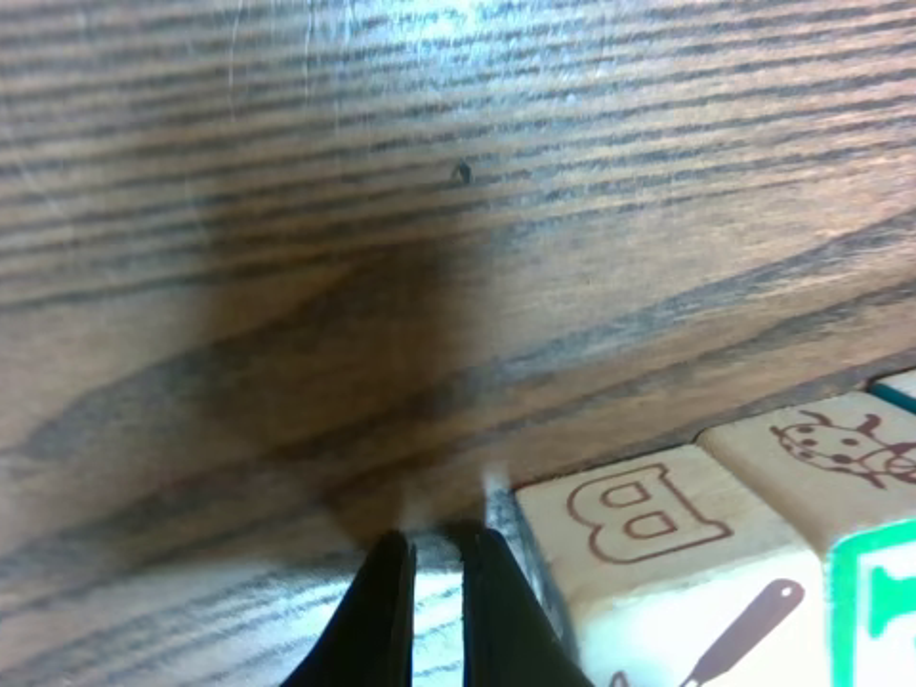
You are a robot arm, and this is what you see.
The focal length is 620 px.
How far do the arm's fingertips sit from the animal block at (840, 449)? approx. 6.2 cm
